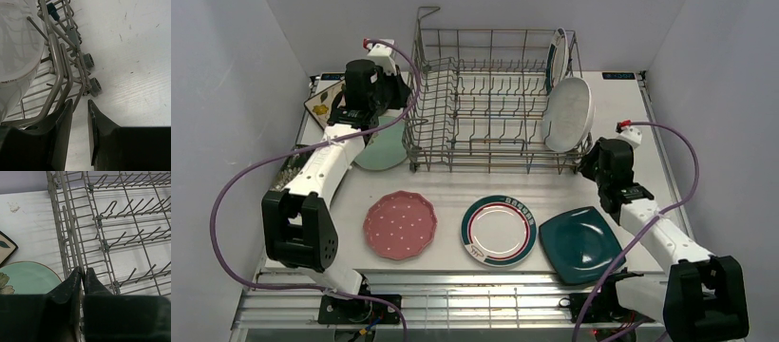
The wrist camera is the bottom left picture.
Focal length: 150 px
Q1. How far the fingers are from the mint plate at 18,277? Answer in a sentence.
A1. The gap between the jaw tips and the mint plate at 18,277 is about 10.3 inches.

